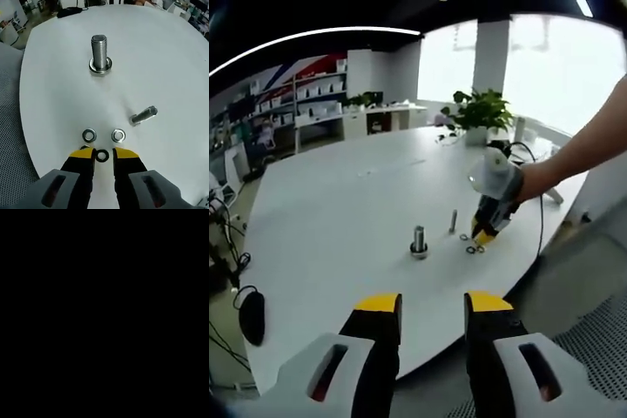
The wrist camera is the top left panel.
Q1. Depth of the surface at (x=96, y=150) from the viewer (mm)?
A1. 124 millimeters

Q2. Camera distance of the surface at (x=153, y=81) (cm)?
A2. 15.9 centimeters

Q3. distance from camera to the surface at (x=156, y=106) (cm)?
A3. 14.5 centimeters

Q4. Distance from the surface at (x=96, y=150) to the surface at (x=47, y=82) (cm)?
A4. 14.7 centimeters

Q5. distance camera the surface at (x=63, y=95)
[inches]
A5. 5.9 inches

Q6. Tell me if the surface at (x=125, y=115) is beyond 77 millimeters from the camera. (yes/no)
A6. yes

